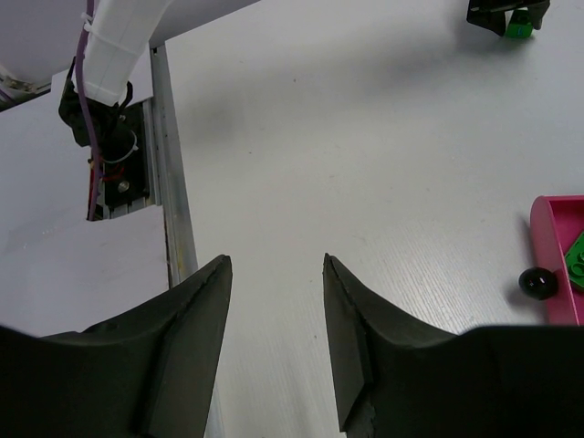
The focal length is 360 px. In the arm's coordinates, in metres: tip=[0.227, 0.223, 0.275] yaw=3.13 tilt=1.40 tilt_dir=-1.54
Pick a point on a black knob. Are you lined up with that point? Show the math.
Black knob: pixel (538, 282)
Spot straight below the gripper: (339, 359)
Error right in the picture: about 0.188 m
Error up in the picture: about 0.054 m
Picture right, in the arm's axes = (cos(yaw), sin(yaw)) = (cos(3.13), sin(3.13)) = (-1.000, 0.012)
Picture up, in the arm's axes = (-sin(yaw), cos(yaw)) = (-0.012, -1.000)
Move = error right * picture right + error up * picture up = 0.188 * (-1.000, 0.012) + 0.054 * (-0.012, -1.000) = (-0.189, -0.052) m
New position = tip + move = (0.227, 0.223) + (-0.189, -0.052) = (0.038, 0.171) m
Length of the move = sqrt((-0.189)^2 + (-0.052)^2) = 0.196 m
Lined up (within 0.02 m)? 0.196 >= 0.02, so no
